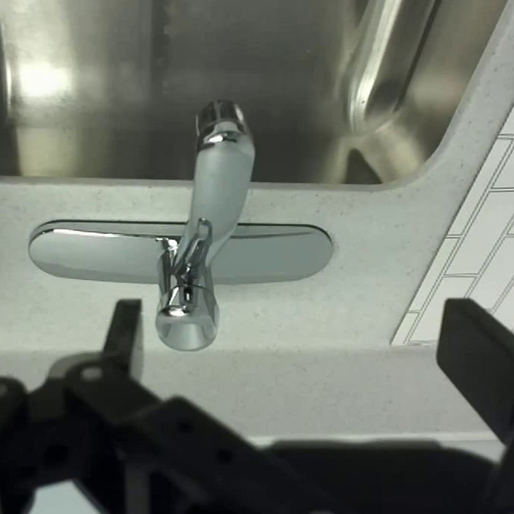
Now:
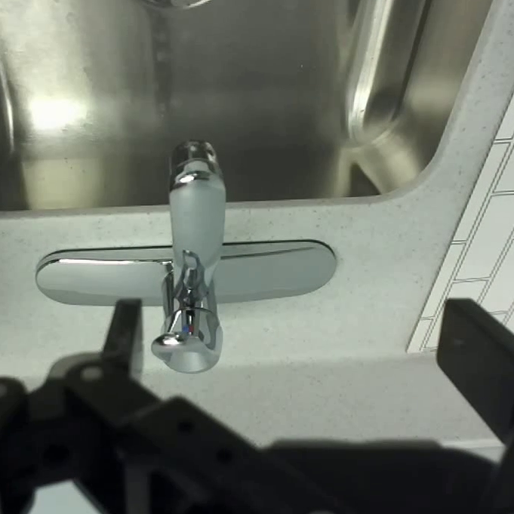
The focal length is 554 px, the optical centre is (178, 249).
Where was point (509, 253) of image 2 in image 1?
[500, 250]
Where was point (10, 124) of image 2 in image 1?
[8, 89]
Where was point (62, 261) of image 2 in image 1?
[57, 231]
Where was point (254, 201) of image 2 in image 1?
[256, 181]
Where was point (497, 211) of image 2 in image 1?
[493, 207]
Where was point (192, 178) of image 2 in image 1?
[221, 139]
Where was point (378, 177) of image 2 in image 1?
[380, 166]
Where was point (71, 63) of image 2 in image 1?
[75, 29]
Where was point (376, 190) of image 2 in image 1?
[377, 179]
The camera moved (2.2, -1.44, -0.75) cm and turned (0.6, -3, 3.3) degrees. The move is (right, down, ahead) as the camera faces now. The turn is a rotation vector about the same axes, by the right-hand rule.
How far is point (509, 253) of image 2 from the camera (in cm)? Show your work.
Match in image 1: (500, 250)
Lens distortion: small
With the camera's turn undone = (500, 250) rotated by (-0.6, 3, -3.3) degrees = (540, 236)
Disparity in x = 540 - 509 = 31 px
Pixels from centre = 540 - 178 = 362 px
Depth = (focal length * move right - pixels from centre * move ahead) / disparity = (554 * 2.2 - 362 * (-0.75)) / 31 = (1218.8 - (-271.5)) / 31 = 1490.3 / 31 = 48.1 cm
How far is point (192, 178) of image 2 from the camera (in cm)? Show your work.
Match in image 1: (221, 139)
Lens distortion: small
With the camera's turn undone = (221, 139) rotated by (-0.6, 3, -3.3) degrees = (244, 141)
Disparity in x = 244 - 192 = 52 px
Pixels from centre = 244 - 178 = 66 px
Depth = (focal length * move right - pixels from centre * move ahead) / disparity = (554 * 2.2 - 66 * (-0.75)) / 52 = (1218.8 - (-49.5)) / 52 = 1268.3 / 52 = 24.4 cm
